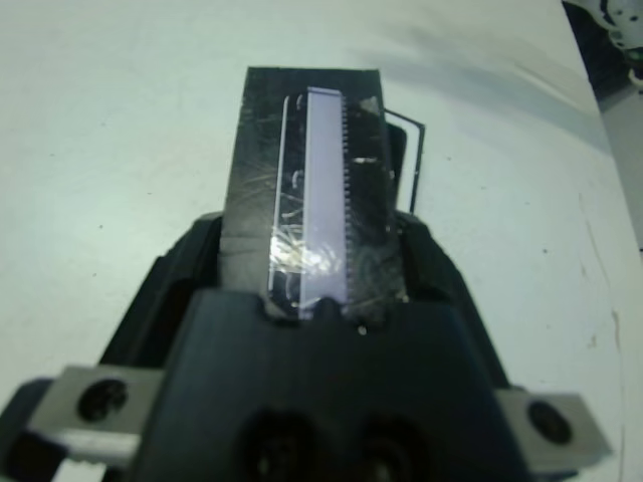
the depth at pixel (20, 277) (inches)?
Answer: 5.7 inches.
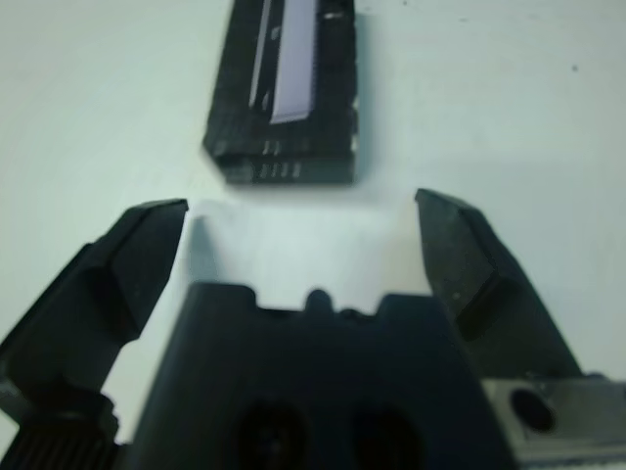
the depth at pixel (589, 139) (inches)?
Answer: 5.4 inches.
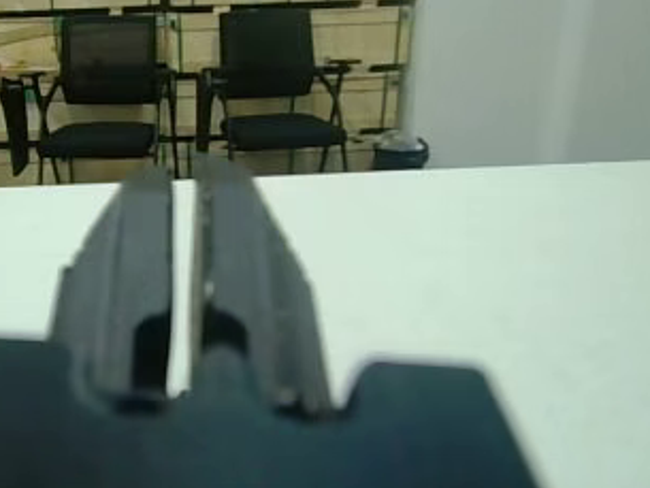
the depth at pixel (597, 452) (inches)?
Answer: 12.0 inches.
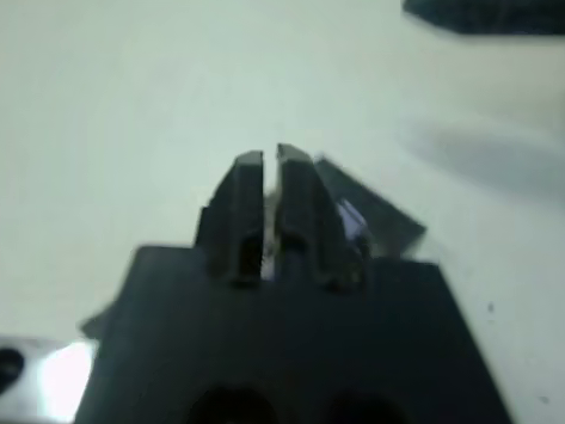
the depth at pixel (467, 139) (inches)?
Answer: 7.6 inches.
